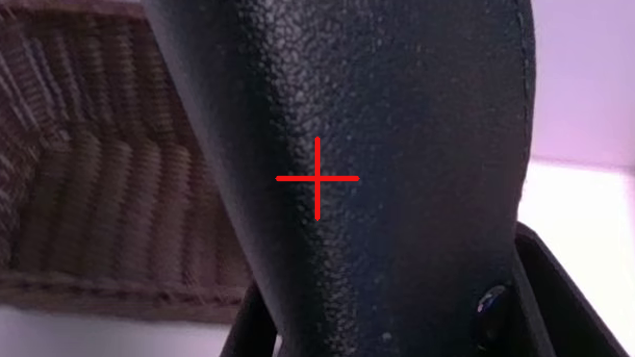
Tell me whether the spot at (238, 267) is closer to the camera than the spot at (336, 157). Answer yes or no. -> No.
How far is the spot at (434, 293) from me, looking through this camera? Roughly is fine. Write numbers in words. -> Three inches.
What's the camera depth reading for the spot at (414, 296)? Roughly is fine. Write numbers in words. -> Three inches.
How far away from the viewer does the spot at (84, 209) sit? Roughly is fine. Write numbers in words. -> Seventeen inches.
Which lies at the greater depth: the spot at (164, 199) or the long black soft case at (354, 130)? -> The spot at (164, 199).
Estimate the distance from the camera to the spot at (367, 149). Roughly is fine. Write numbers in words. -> Three inches.
